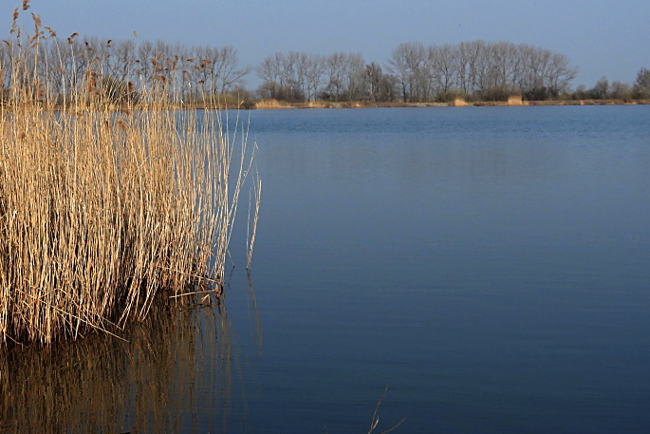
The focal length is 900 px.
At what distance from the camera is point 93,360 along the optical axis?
18.6ft

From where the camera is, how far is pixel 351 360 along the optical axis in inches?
225

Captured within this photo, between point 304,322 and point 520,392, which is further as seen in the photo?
point 304,322

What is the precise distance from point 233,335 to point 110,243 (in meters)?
1.11

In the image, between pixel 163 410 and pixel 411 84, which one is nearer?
pixel 163 410

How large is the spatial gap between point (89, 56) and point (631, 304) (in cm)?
445

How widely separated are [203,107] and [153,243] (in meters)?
1.17

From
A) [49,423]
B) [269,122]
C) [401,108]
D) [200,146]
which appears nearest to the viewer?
[49,423]

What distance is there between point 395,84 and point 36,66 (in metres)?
60.0

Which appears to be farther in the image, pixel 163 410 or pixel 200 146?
pixel 200 146

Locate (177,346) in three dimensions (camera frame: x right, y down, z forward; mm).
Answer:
(-1011, 888, 6122)

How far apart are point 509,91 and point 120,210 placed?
56467 mm

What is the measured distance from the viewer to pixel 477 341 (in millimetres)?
6132

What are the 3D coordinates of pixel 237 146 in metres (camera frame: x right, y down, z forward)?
(-2.16, -1.73, 22.25)

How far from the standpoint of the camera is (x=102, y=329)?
618cm

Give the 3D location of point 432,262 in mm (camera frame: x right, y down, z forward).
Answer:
(1012, 437, 8732)

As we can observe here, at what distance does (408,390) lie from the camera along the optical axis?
5155 mm

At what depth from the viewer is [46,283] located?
5.89m

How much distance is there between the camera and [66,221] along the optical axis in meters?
6.05

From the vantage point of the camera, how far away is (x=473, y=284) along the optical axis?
7.82m

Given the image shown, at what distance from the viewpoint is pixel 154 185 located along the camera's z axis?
22.5ft

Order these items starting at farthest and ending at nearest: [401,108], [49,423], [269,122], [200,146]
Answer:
[401,108], [269,122], [200,146], [49,423]

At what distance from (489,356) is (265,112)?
47.3 metres
